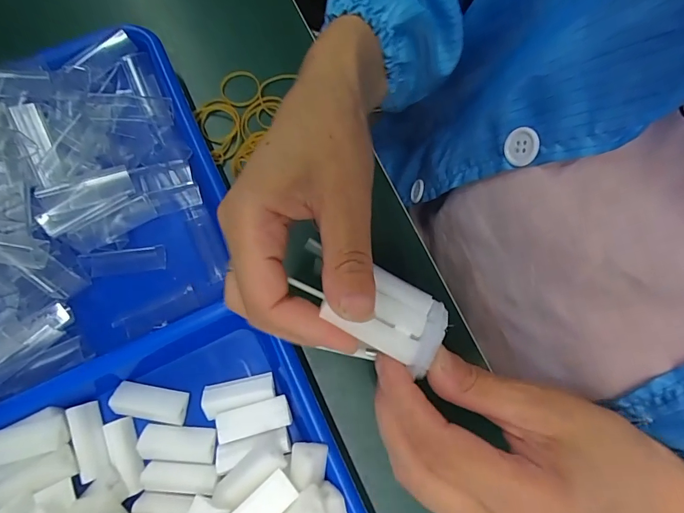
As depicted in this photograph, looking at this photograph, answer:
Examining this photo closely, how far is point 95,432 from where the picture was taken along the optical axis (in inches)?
10.27

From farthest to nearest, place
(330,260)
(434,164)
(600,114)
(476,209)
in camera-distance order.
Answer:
(434,164)
(476,209)
(600,114)
(330,260)

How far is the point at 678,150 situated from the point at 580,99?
45mm

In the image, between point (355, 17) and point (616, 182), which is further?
point (355, 17)

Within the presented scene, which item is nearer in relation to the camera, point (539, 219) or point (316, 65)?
point (316, 65)

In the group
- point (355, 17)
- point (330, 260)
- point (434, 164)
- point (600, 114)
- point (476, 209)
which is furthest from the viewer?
point (434, 164)

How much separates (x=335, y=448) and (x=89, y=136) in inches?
10.60

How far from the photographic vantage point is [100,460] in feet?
0.833

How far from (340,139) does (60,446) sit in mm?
243

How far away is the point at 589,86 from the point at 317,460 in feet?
0.769

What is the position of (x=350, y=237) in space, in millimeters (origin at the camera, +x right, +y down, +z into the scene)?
(4, -8, 165)

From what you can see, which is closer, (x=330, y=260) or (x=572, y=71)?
(x=330, y=260)

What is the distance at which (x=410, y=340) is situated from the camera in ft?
0.580

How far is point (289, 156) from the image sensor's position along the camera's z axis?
0.169m

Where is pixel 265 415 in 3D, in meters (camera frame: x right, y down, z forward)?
(-0.049, 0.100, 0.259)

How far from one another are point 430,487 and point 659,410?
0.121 m

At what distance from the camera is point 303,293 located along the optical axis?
179 mm

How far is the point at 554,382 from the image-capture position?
25.2 cm

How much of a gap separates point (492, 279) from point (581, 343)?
71 mm

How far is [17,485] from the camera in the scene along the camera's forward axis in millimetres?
231

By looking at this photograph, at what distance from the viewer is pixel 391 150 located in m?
0.420

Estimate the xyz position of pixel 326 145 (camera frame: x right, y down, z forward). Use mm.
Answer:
(-6, -46, 168)

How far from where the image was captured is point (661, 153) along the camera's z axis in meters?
0.174
